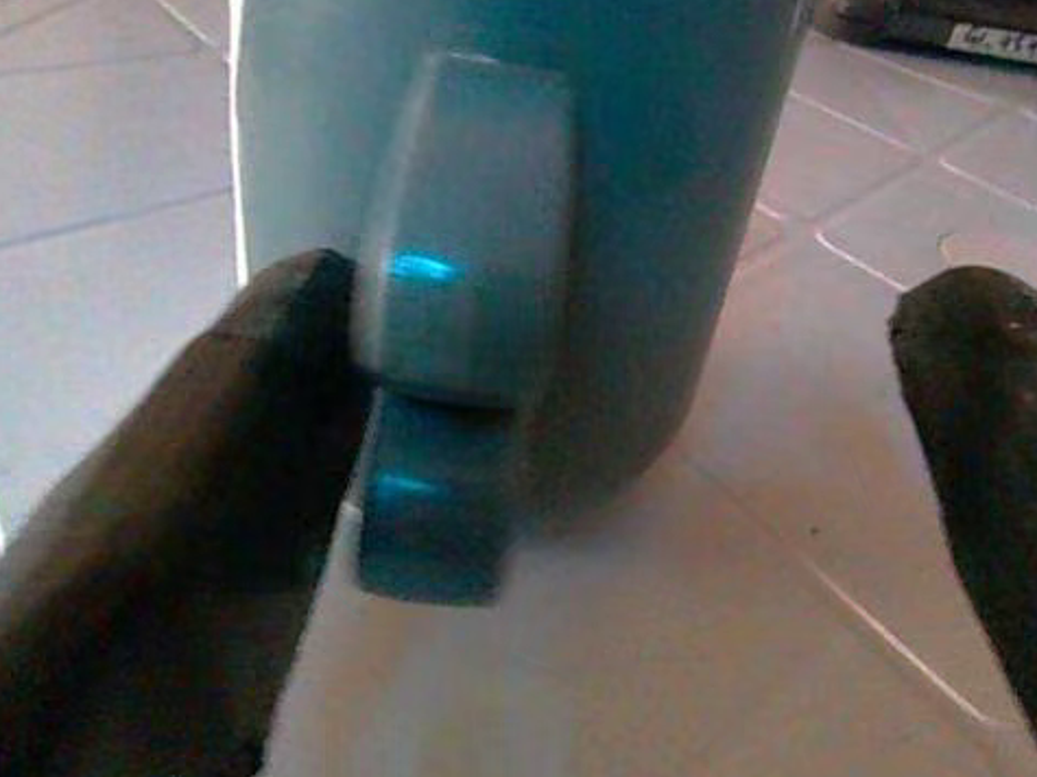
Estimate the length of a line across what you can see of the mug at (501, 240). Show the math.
Actual size ≈ 6.5 cm
Endpoints: (237, 177), (723, 294)
Size in pixels = √((723 − 237)² + (294 − 177)²) = 500 px
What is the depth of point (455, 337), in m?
0.068
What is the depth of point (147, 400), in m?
0.068
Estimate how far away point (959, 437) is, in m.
0.083
